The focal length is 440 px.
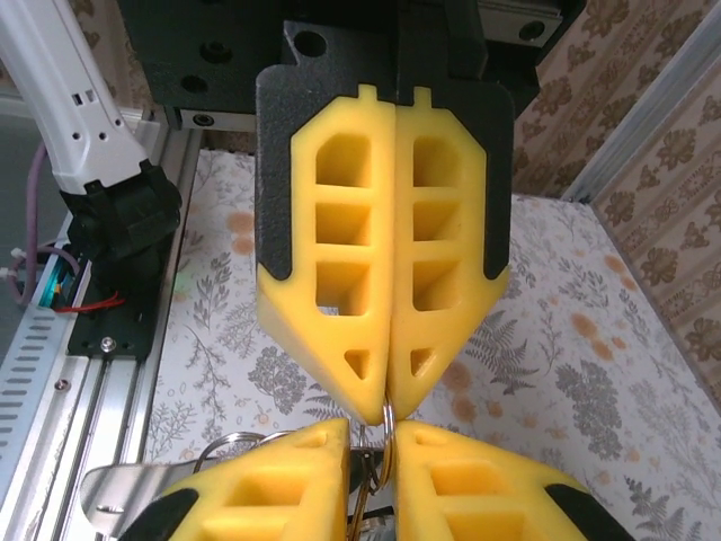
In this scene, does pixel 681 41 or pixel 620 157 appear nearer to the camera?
pixel 681 41

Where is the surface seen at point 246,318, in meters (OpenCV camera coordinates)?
(-0.131, 0.054, 0.489)

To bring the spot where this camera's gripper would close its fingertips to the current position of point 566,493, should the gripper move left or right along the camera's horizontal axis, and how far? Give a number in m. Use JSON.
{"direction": "right", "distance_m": 0.027}

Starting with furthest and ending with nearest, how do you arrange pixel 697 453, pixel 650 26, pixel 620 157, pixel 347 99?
pixel 620 157, pixel 650 26, pixel 697 453, pixel 347 99

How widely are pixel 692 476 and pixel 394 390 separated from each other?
2.005 feet

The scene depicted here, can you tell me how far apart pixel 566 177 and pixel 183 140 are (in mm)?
713

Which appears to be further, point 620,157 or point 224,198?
point 620,157

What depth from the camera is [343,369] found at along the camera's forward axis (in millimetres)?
85

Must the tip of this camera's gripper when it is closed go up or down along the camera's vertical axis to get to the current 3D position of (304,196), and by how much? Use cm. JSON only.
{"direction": "up", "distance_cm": 4.9}

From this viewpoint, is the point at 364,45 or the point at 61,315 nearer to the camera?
the point at 364,45

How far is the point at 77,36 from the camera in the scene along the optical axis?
324 mm

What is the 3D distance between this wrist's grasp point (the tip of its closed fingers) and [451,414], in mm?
418

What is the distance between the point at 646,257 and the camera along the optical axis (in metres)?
0.764

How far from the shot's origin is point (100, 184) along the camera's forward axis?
0.354 m

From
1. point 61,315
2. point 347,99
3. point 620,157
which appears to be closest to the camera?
point 347,99

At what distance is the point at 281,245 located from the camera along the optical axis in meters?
0.081

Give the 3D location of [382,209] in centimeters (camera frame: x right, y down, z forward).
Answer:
(0.4, -1.2, 8.6)

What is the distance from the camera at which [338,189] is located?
84 mm

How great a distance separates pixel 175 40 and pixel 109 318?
418mm

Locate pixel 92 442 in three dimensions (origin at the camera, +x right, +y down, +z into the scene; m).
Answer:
(-0.233, 0.148, 0.375)

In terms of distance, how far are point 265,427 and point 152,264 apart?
0.652 ft

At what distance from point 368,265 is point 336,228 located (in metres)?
0.011

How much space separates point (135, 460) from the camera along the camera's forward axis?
374mm

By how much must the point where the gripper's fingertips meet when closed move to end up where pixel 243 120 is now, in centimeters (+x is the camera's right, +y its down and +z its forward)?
(-3.4, -7.6, 2.6)

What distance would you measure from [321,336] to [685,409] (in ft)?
2.226

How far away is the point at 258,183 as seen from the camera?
8.0 cm

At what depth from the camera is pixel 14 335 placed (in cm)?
41.1
